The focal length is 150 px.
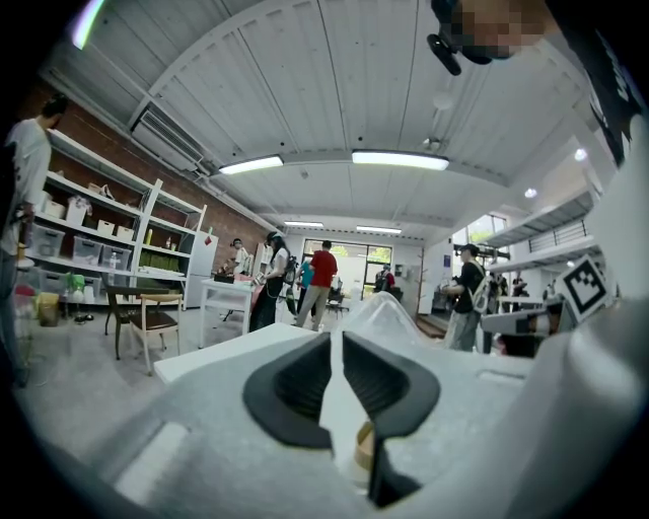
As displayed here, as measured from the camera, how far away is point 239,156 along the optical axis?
2.121 m

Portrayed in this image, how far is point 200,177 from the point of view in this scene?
7.324 feet

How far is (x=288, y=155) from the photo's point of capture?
6.829 ft

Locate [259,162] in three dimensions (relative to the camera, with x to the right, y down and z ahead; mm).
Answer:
(-1004, -1357, 1847)

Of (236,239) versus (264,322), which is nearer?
(264,322)

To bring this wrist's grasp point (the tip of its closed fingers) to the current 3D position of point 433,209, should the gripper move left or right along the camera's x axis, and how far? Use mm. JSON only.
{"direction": "right", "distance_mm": 2322}

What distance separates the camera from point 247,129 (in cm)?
158.1

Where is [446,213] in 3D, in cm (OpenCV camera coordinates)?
(272.9, -105.7, 300.9)

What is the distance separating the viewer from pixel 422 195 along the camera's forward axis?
261.3 cm

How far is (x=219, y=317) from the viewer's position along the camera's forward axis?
2328 millimetres

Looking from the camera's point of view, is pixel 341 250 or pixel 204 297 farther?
pixel 341 250

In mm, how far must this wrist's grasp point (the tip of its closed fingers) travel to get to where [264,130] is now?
2515

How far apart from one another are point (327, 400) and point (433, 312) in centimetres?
533.9

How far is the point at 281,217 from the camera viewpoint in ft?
14.942

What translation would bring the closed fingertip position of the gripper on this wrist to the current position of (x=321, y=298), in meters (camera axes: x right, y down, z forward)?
(-0.151, 0.658, 2.536)

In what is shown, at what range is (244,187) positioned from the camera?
3.076 m

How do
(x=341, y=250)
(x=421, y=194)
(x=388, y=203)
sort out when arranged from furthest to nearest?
(x=341, y=250)
(x=388, y=203)
(x=421, y=194)

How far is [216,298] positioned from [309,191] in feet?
8.701

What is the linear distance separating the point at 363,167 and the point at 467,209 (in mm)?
2536

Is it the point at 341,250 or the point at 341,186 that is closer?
the point at 341,186

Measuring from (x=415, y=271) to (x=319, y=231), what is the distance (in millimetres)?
3366

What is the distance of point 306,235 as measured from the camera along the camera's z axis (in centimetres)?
522.5

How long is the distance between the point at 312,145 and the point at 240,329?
9.875 ft

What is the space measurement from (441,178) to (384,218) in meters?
1.650

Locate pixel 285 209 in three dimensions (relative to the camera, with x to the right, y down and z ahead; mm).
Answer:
(-1239, -1366, 4052)

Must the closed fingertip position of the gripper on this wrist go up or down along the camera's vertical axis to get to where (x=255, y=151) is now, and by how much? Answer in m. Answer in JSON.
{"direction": "up", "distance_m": 1.781}

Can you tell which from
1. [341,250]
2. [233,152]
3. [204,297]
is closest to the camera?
[204,297]
